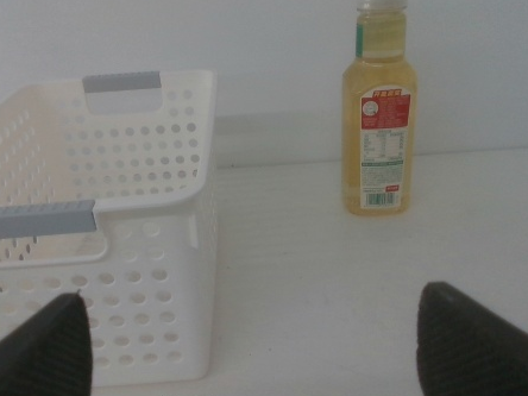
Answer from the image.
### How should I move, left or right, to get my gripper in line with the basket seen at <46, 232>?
left

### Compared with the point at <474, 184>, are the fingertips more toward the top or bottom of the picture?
bottom

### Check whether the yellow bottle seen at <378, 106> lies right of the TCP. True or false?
true

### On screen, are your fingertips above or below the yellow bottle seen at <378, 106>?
below

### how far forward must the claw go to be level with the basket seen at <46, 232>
5.9 in

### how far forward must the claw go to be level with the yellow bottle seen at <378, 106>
13.3 in

